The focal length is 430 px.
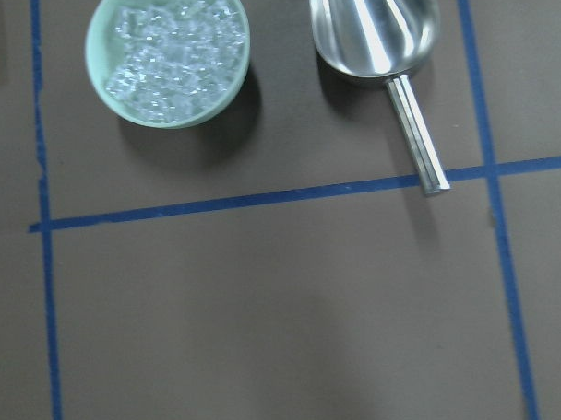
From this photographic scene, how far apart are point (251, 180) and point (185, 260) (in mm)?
92

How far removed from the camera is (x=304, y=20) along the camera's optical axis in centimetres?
38.2

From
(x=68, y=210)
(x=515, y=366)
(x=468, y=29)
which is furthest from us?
(x=68, y=210)

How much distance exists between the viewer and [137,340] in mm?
382

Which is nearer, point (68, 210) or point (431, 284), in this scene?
point (431, 284)

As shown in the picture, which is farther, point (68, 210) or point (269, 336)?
point (68, 210)

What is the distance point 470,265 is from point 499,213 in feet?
0.162

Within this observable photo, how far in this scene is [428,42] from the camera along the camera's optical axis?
1.066 feet

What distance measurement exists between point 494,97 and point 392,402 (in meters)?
0.267

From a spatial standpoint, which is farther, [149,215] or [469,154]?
[149,215]

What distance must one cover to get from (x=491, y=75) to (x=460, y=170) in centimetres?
8.5

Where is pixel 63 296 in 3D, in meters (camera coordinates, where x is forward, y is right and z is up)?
(0.396, -0.200, -0.079)

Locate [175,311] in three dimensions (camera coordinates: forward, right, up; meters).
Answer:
(0.379, -0.092, -0.090)

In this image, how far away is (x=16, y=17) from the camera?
16.70 inches

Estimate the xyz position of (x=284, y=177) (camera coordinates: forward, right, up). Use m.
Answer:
(0.374, 0.004, 0.029)

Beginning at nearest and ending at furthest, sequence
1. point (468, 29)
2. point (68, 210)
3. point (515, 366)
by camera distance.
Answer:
1. point (515, 366)
2. point (468, 29)
3. point (68, 210)

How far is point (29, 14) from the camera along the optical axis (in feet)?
1.385

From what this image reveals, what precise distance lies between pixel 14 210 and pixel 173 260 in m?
0.166

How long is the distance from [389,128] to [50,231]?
0.324 meters

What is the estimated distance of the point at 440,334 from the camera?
1.134ft

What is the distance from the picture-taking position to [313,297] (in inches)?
14.27

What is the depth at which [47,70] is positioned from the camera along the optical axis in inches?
16.33

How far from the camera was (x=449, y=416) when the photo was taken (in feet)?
1.115
